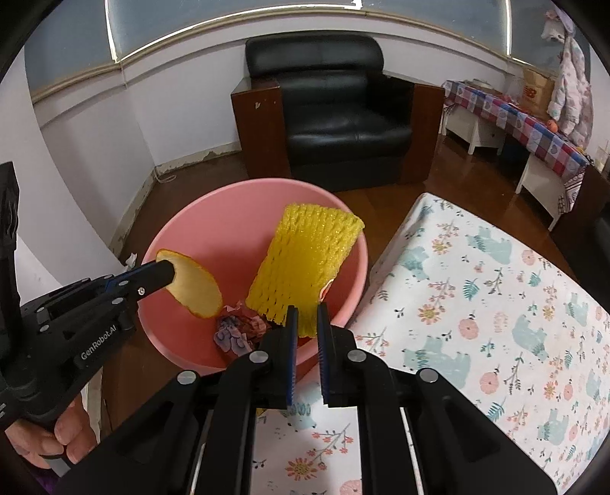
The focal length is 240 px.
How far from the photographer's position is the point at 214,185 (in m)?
1.288

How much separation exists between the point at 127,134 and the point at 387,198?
1630 mm

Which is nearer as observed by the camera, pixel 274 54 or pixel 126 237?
pixel 274 54

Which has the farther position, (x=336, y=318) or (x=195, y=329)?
(x=195, y=329)

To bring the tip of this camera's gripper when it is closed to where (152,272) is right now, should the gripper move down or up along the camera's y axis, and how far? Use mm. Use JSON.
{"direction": "up", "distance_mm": 21}

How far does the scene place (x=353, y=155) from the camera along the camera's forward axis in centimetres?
91.3

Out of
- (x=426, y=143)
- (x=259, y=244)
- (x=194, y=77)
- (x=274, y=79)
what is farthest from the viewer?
(x=194, y=77)

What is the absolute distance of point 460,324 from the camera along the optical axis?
0.571 feet

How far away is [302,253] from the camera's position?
13.9 centimetres

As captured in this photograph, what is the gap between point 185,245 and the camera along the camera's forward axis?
10.33 inches

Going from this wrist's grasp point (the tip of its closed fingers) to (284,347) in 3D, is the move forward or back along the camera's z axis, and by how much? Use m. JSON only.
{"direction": "back", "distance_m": 0.043}

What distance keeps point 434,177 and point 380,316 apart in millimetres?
1303

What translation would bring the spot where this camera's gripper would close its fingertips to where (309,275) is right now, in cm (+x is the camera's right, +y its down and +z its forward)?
(0.1, -2.3, 0.1)

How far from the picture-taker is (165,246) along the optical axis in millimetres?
234

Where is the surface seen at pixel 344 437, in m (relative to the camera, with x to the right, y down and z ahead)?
(0.028, 0.135, 0.128)

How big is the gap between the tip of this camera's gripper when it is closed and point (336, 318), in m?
0.031

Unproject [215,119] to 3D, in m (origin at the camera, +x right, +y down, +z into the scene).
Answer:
(-0.623, -0.904, 1.342)

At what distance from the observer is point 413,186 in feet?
3.662

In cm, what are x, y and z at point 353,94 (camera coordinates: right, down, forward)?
(26.4, -87.9, 108.4)

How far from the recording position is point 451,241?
232 millimetres

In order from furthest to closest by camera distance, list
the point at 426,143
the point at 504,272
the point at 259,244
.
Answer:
the point at 426,143
the point at 259,244
the point at 504,272

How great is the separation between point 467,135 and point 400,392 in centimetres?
202.4

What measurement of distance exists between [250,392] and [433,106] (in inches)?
44.69

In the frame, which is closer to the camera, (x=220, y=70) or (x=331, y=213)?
(x=331, y=213)

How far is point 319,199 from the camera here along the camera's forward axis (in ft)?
0.815

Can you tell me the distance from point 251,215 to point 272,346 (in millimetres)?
233

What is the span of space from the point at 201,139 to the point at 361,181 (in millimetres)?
1179
